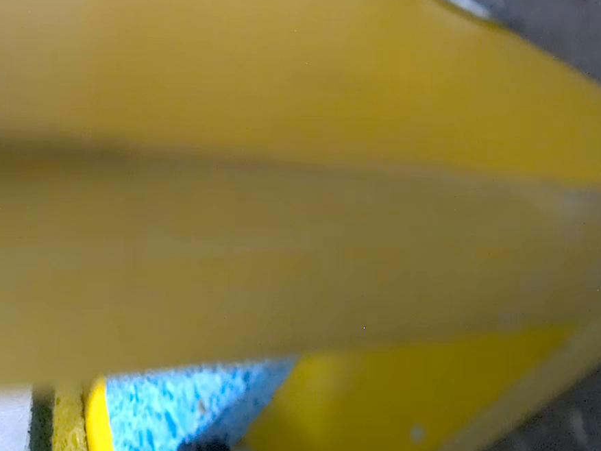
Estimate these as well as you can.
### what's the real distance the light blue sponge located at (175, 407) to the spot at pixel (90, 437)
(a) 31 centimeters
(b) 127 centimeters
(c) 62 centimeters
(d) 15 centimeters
(d) 15 centimeters

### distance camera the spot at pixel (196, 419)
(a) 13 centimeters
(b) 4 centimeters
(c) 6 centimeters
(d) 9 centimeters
(d) 9 centimeters

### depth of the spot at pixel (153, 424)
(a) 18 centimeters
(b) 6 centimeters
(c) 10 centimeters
(c) 10 centimeters

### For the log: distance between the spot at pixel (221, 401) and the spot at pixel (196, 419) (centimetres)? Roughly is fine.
1 centimeter

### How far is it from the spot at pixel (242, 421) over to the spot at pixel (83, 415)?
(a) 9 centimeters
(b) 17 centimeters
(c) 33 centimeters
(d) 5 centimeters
(b) 17 centimeters

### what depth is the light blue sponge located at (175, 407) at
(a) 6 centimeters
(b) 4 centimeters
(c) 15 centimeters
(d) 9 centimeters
(d) 9 centimeters

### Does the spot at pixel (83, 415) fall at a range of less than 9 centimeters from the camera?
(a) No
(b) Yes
(a) No

